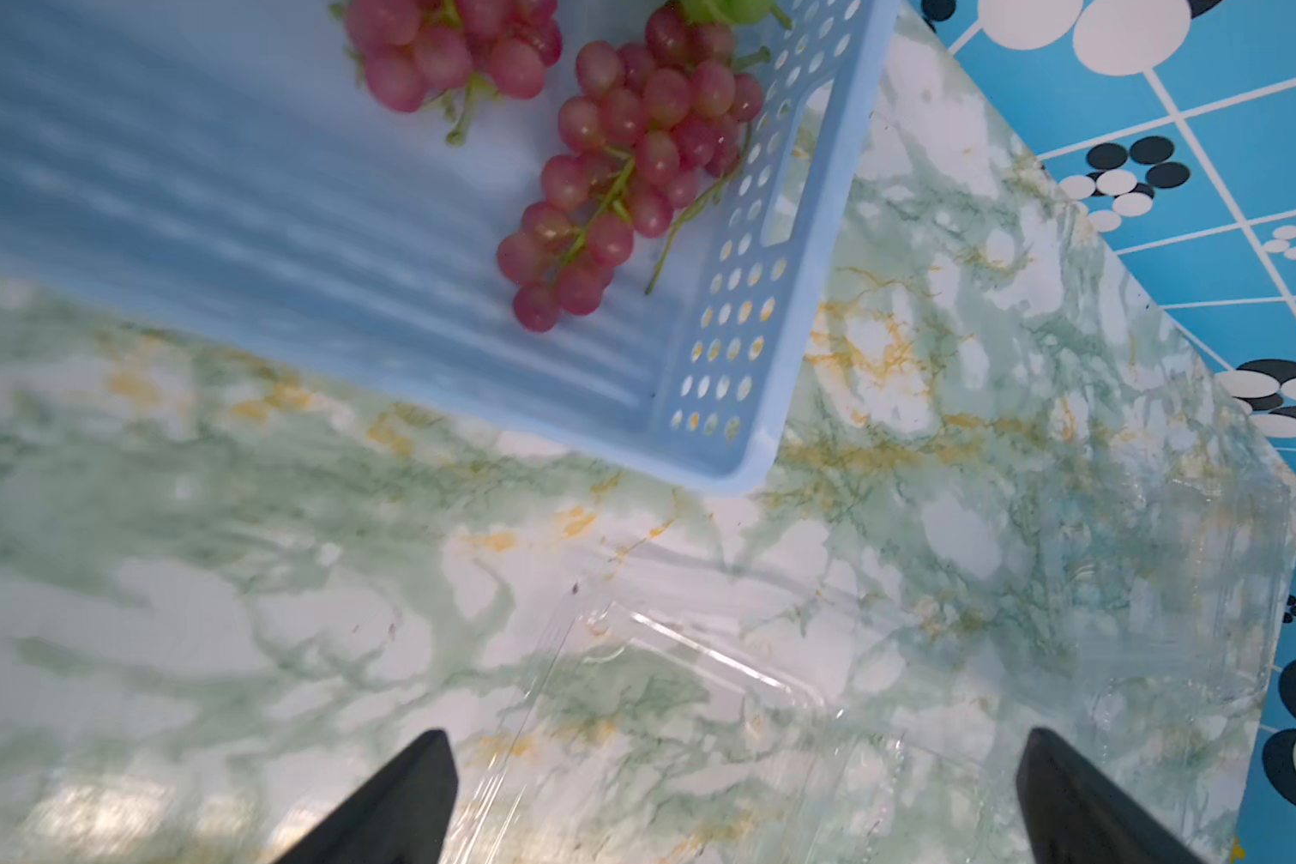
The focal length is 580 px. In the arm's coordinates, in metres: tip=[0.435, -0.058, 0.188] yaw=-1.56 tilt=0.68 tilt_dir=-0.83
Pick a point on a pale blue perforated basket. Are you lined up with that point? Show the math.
Pale blue perforated basket: pixel (135, 141)
Going straight down, the gripper lands at: (514, 551)
Offset right in the image ≈ -0.111 m
Offset up in the image ≈ 0.134 m
Image right, in the arm's axes = (cos(yaw), sin(yaw)) = (cos(-1.56), sin(-1.56)) = (0.011, -1.000)
Image up, in the arm's axes = (-sin(yaw), cos(yaw)) = (1.000, 0.011)
Move = offset right × image right + offset up × image up = -0.111 × (0.011, -1.000) + 0.134 × (1.000, 0.011) = (0.133, 0.112) m
New position = tip + move = (0.435, -0.058) + (0.133, 0.112) = (0.568, 0.054) m
Distance to move = √(0.133² + 0.112²) = 0.174 m
Lined up (within 0.02 m)? 0.174 ≥ 0.02, so no
